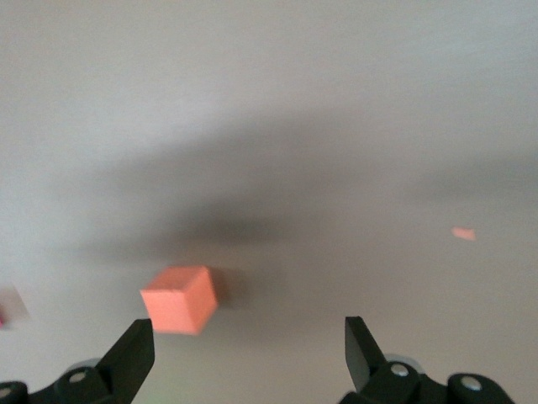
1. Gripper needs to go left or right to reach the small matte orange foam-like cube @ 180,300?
Left
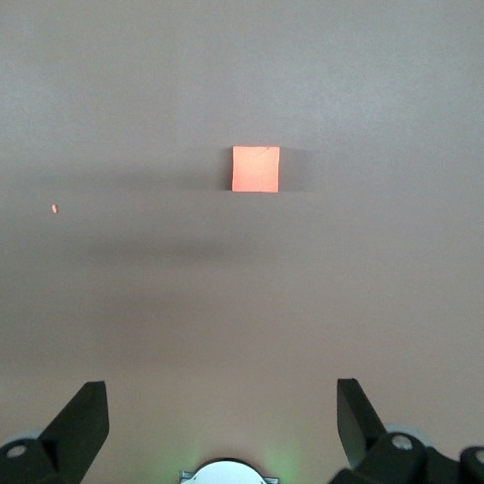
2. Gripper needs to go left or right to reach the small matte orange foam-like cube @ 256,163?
Right
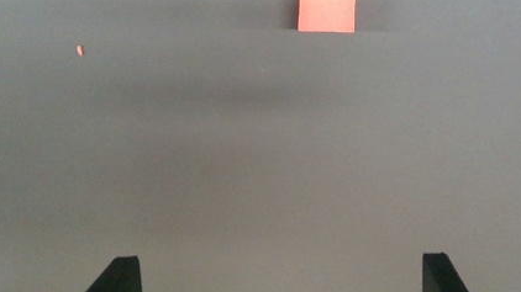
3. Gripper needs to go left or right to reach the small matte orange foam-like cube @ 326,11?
Right
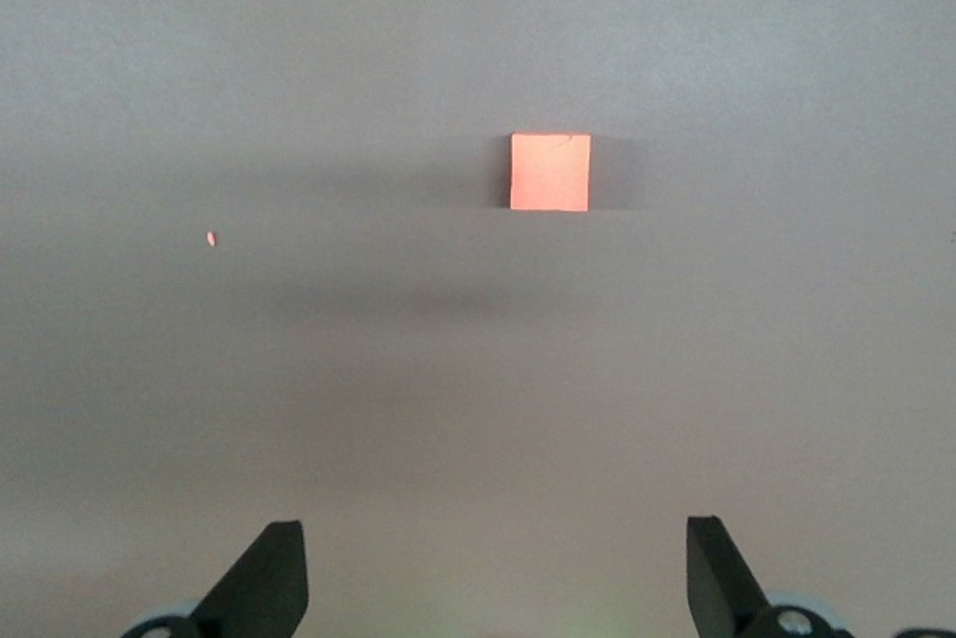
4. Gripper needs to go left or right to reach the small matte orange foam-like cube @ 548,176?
Right
